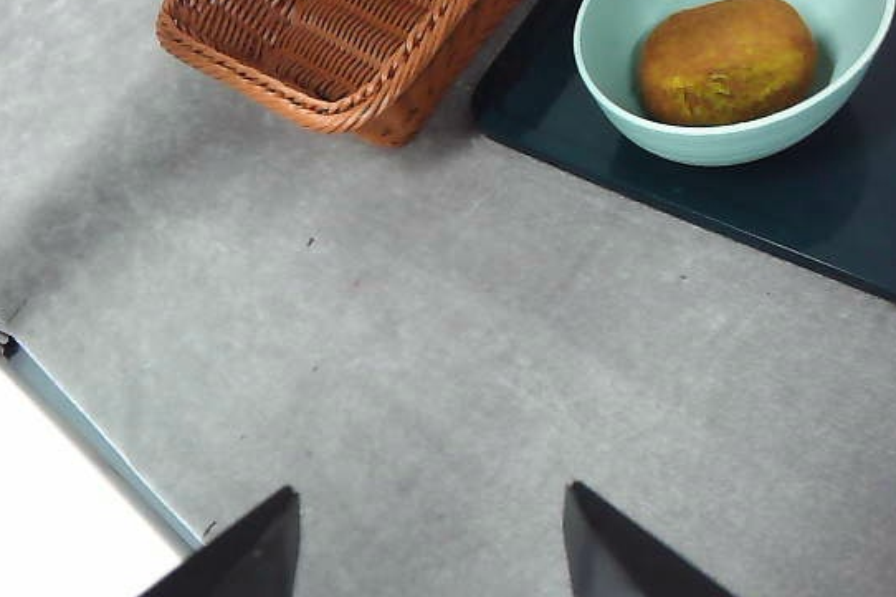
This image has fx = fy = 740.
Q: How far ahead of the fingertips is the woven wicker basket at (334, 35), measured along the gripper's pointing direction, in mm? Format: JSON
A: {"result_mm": 385}
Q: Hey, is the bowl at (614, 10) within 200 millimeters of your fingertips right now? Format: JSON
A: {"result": false}
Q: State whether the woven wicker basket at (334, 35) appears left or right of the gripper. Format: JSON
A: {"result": "left"}
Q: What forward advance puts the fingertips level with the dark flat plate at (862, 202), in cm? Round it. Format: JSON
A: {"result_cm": 20}
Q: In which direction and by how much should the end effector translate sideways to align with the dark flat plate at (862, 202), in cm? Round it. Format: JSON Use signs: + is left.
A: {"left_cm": -18}
